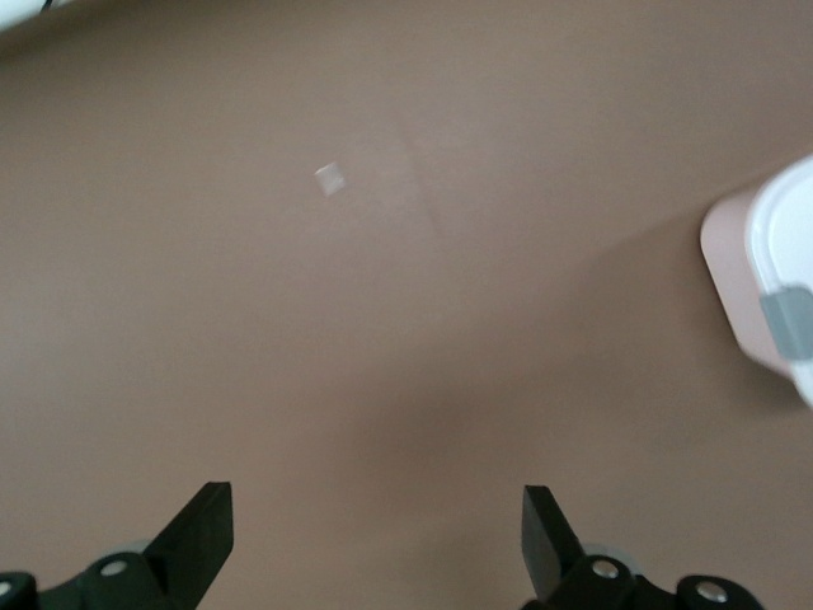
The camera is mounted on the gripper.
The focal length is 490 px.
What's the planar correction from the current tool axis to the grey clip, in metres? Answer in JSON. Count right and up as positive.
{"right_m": 0.332, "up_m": 0.042}
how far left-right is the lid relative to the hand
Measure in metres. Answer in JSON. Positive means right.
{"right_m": 0.323}
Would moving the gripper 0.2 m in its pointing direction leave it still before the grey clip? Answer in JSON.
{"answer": true}
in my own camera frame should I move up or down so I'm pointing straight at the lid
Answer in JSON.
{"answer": "up"}
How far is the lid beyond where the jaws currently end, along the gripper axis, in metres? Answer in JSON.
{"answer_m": 0.260}
